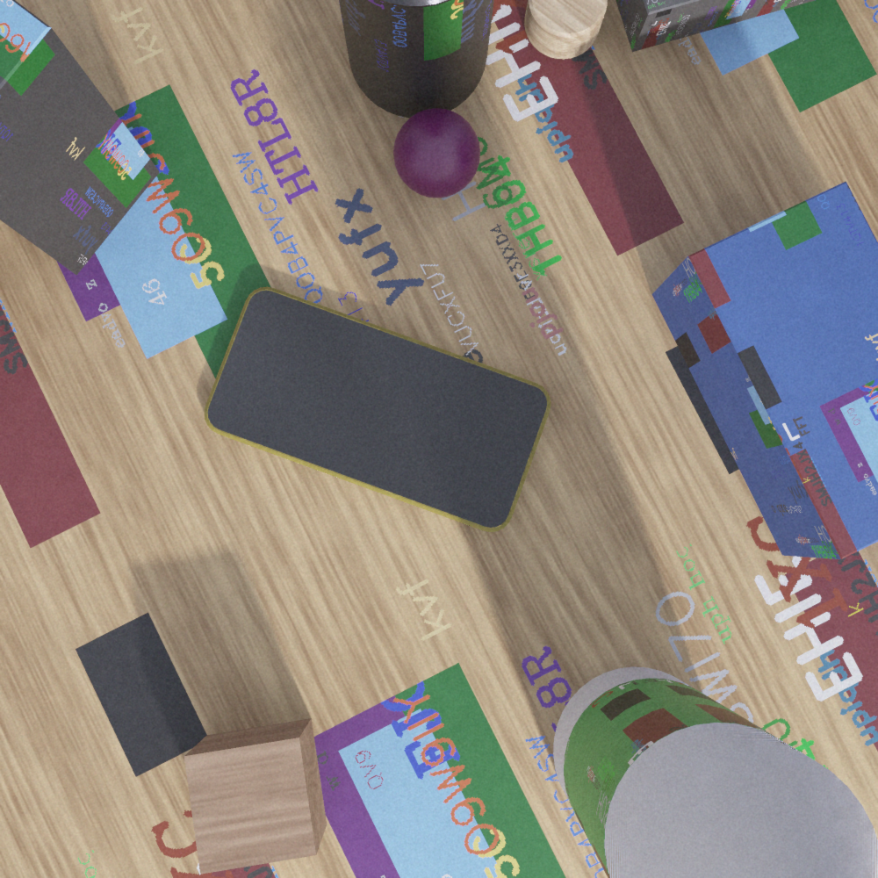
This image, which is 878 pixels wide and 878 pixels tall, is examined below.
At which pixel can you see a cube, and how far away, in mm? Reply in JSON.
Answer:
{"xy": [255, 795], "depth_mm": 461}

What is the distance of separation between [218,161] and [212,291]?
6.3 cm

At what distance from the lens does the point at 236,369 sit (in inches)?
20.31

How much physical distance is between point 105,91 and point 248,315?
0.131 metres

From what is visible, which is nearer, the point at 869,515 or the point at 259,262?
the point at 869,515

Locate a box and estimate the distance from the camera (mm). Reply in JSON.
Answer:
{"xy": [791, 366], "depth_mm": 450}

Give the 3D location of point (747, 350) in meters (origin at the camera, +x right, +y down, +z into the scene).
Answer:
(0.124, -0.035, 0.450)

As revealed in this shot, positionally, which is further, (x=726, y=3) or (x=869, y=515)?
(x=726, y=3)

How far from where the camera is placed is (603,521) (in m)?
0.520

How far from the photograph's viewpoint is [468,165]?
0.502 m

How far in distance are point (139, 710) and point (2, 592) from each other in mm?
84

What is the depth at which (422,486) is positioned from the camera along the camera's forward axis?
1.680ft

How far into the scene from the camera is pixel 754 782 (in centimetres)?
31.2

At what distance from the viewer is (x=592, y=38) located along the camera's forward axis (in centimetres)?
52.6

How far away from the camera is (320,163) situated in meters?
0.533

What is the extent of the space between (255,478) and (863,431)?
266 mm

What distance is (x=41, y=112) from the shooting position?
40.8 cm

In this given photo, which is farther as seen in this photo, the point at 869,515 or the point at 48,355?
the point at 48,355

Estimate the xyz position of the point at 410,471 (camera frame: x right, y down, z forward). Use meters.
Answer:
(-0.013, 0.015, 0.513)
